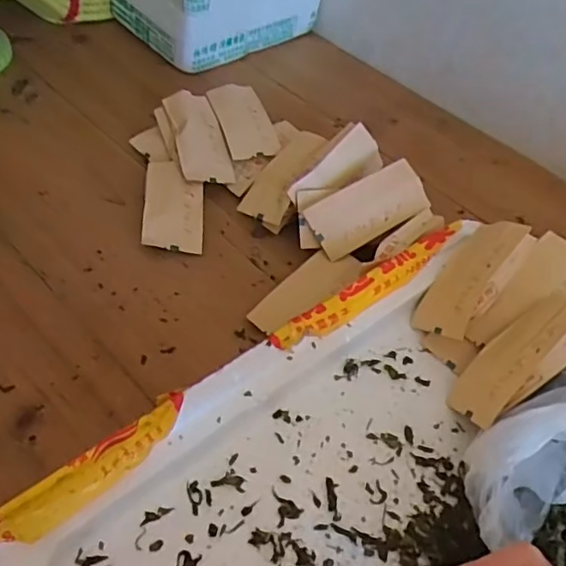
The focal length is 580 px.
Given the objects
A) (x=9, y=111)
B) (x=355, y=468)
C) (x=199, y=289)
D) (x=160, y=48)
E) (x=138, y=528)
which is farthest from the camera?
(x=160, y=48)

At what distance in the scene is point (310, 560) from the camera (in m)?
0.35

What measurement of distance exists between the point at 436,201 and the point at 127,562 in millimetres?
444

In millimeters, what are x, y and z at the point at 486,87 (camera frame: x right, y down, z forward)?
(240, -230, 688)

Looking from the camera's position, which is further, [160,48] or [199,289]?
[160,48]

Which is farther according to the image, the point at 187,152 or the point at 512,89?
the point at 512,89

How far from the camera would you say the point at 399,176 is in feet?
1.74

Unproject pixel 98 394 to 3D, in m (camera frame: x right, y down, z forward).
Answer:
(-0.134, 0.081, 0.424)

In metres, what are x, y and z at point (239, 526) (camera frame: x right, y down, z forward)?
(-0.026, 0.147, 0.354)

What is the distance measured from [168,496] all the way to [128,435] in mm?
46

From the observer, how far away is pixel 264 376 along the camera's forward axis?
15.64 inches

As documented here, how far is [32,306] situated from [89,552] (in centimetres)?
20.9

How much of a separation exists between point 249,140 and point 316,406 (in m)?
0.30

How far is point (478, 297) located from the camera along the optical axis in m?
0.44

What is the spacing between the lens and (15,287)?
47.2 centimetres

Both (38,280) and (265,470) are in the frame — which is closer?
(265,470)

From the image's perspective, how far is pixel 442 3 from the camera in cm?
68.3

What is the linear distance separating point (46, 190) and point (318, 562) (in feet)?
1.34

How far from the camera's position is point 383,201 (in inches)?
20.76

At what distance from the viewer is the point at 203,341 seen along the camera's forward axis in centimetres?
46.1

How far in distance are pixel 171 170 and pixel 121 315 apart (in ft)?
0.54

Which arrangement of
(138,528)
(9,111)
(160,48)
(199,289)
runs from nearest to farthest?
(138,528)
(199,289)
(9,111)
(160,48)

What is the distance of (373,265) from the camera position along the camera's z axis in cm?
47.0
